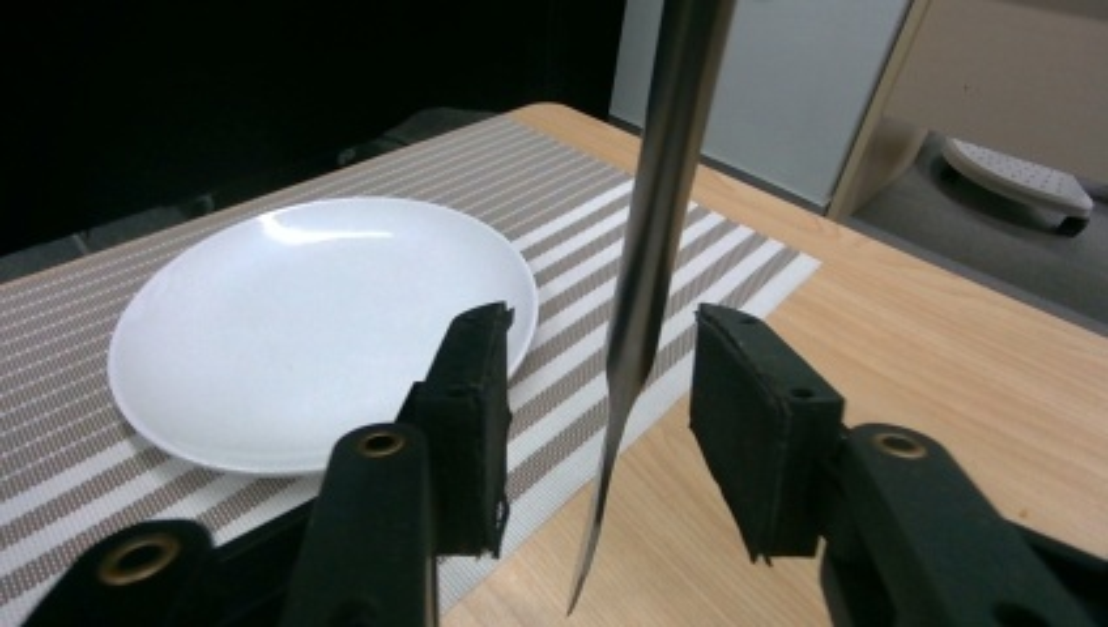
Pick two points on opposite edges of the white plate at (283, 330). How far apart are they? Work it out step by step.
Real size ≈ 19.7 cm
Edge pixels: (130, 423), (497, 233)
Apparent size = √((497 - 130)² + (423 - 233)²) = 413 px
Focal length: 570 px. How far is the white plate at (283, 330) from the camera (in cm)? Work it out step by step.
Depth = focal length × real size / apparent size = 570 × 19.7 / 413 = 27.2 cm
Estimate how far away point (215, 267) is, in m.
0.312
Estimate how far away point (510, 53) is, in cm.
147.3
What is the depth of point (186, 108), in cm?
119.7
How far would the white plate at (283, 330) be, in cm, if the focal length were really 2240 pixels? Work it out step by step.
Depth = focal length × real size / apparent size = 2240 × 19.7 / 413 = 106.8 cm
